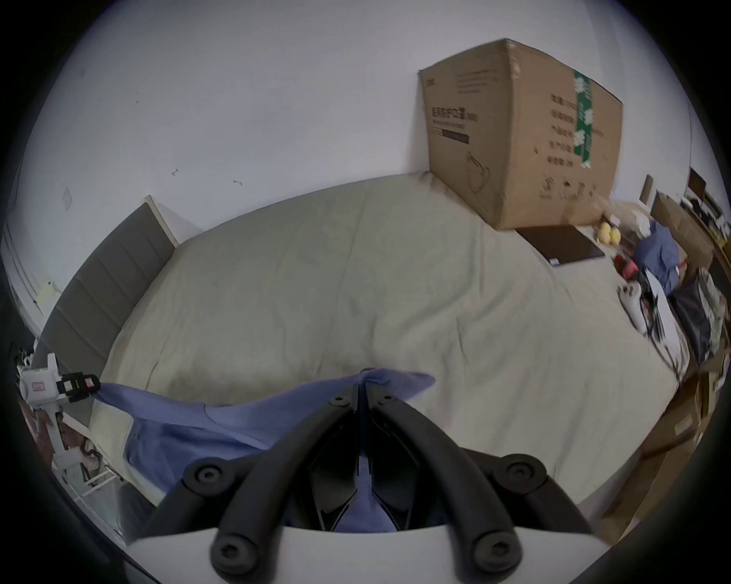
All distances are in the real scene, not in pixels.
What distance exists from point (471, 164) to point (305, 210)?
23.46 inches

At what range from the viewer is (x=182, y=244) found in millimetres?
944

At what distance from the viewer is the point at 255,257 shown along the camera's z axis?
59.2cm

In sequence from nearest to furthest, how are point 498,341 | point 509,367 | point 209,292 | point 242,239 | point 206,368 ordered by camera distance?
point 509,367
point 498,341
point 206,368
point 209,292
point 242,239

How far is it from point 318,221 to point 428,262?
402 mm

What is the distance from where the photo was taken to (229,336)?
1.297ft

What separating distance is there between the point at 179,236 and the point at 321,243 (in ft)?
3.661

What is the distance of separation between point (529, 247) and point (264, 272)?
0.678 meters

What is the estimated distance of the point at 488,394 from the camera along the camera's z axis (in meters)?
0.245

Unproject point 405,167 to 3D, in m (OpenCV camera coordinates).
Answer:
(0.188, -0.591, 0.900)

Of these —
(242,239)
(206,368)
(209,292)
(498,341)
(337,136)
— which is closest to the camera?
(498,341)

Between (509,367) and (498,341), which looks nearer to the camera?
(509,367)

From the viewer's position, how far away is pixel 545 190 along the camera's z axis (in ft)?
1.295

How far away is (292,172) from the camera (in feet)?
2.845

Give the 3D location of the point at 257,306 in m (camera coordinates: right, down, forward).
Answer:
(-0.238, 0.031, 0.441)

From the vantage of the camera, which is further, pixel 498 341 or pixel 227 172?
pixel 227 172

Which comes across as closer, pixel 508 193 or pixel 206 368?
pixel 206 368

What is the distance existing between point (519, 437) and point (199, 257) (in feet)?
3.552

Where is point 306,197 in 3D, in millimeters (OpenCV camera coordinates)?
(-261, -417, 872)

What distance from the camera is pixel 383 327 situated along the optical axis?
1.161 ft

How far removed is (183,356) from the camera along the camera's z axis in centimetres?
37.6

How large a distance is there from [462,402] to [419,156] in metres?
1.006

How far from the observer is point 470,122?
439 millimetres
